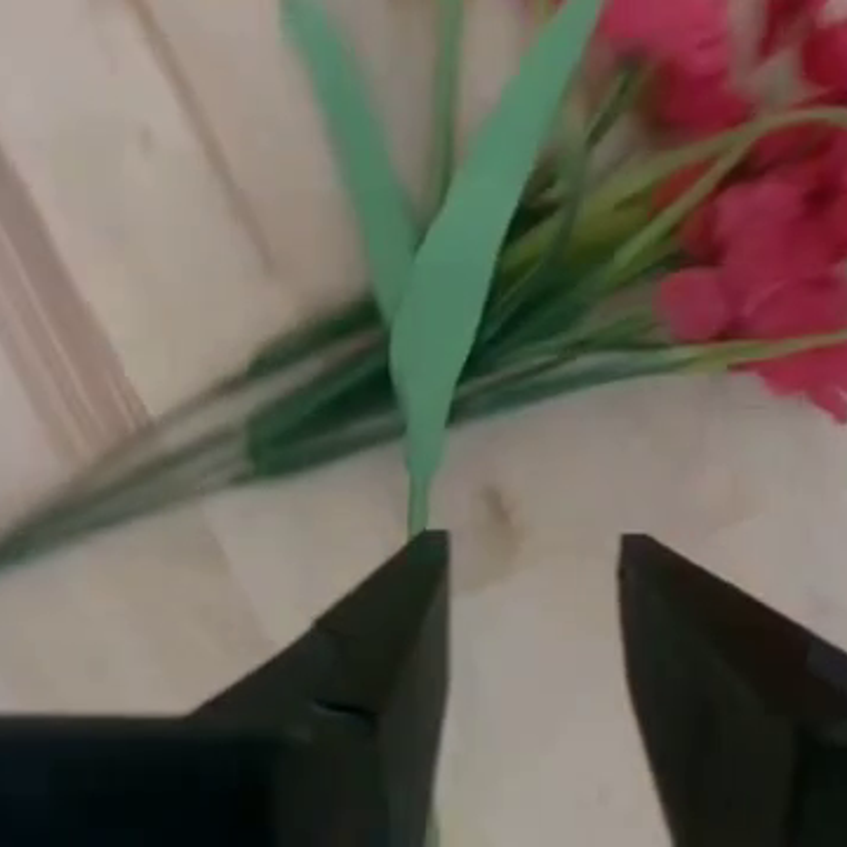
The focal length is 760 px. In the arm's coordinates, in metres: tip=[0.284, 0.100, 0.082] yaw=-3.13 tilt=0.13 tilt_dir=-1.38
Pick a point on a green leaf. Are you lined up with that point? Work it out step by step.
Green leaf: pixel (434, 330)
Where the gripper would land: (517, 419)
Offset right in the picture ≈ -0.021 m
Offset up in the picture ≈ 0.025 m
Picture right, in the arm's axes = (cos(yaw), sin(yaw)) = (cos(-3.13), sin(-3.13)) = (-1.000, -0.012)
Picture up, in the arm's axes = (-sin(yaw), cos(yaw)) = (0.012, -1.000)
Move = offset right × picture right + offset up × picture up = -0.021 × (-1.000, -0.012) + 0.025 × (0.012, -1.000) = (0.021, -0.025) m
New position = tip + move = (0.284, 0.100) + (0.021, -0.025) = (0.305, 0.075) m
Length of the move = √(0.021² + (-0.025)²) = 0.033 m
Lined up (within 0.02 m)? 0.033 ≥ 0.02, so no
